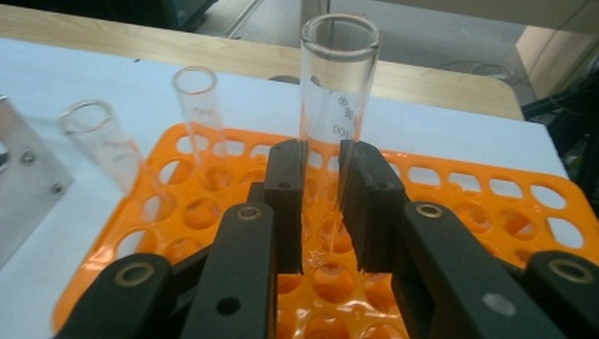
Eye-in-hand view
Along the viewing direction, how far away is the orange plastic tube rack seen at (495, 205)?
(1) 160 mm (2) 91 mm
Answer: (1)
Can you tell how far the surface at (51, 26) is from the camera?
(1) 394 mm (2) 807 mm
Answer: (1)
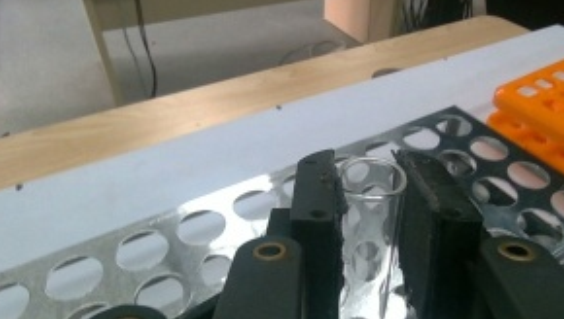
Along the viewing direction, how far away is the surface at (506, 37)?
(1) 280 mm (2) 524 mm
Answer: (2)
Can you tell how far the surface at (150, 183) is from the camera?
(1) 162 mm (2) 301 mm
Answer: (2)
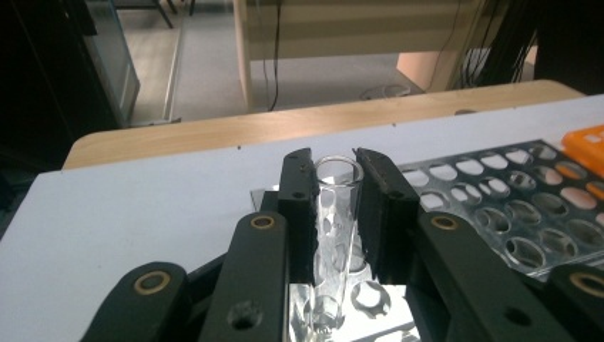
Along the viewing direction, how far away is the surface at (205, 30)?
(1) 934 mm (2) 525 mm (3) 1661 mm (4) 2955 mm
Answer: (4)
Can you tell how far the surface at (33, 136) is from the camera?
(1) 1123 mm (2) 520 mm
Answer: (1)
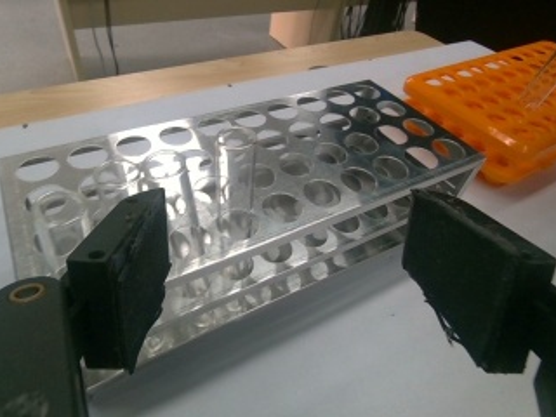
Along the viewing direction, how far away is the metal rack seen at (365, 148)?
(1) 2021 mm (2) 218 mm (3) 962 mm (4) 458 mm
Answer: (2)
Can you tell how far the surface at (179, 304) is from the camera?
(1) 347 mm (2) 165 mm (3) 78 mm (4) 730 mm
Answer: (2)
